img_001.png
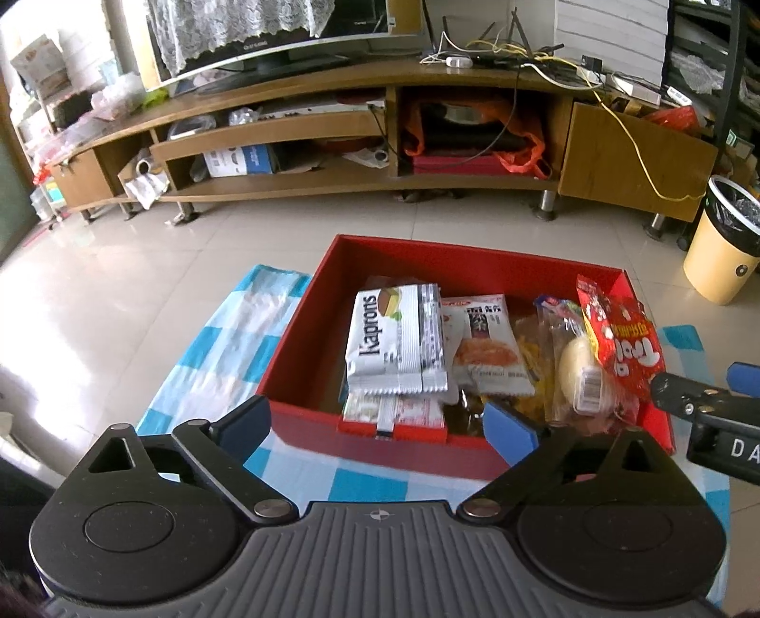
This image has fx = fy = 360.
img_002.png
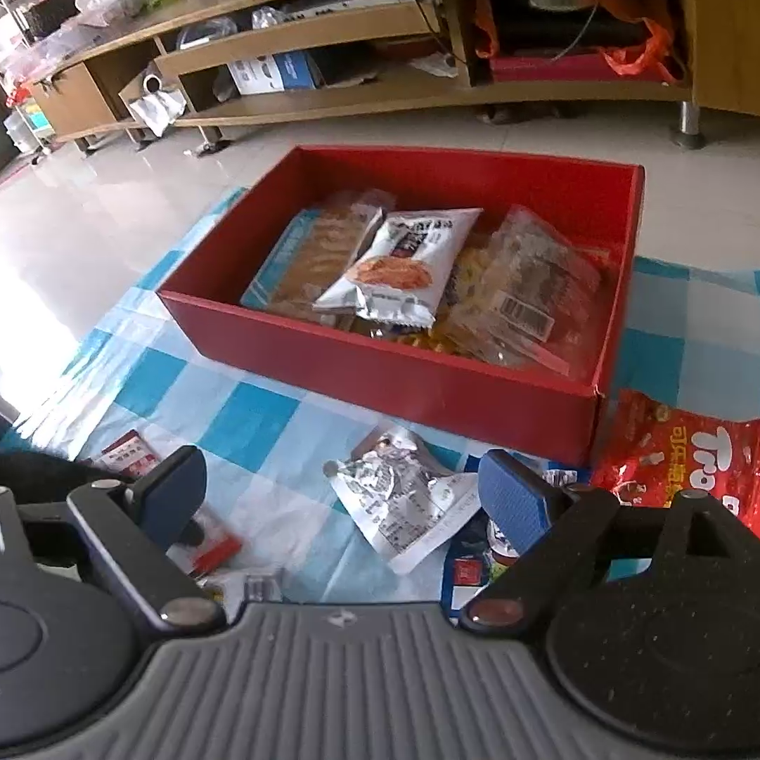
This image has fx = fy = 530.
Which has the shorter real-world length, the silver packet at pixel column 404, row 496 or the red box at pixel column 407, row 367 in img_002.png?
silver packet
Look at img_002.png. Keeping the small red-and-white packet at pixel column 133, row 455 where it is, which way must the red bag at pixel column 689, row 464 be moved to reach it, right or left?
left
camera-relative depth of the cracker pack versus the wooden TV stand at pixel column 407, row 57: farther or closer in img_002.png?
closer
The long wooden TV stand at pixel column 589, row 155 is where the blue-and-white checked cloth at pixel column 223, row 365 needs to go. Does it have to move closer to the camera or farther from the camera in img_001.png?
farther
